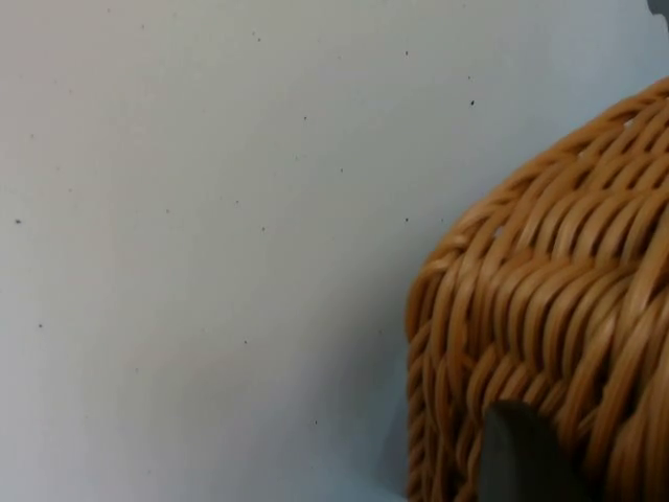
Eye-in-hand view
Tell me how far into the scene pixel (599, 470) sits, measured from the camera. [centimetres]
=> roughly 10.7 centimetres
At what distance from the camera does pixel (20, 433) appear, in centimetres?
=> roughly 16.7 centimetres
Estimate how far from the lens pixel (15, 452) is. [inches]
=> roughly 6.6 inches
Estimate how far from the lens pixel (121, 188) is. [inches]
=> roughly 6.8 inches
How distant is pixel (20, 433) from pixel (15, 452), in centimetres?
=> roughly 0.5 centimetres
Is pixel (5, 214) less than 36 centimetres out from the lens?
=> yes
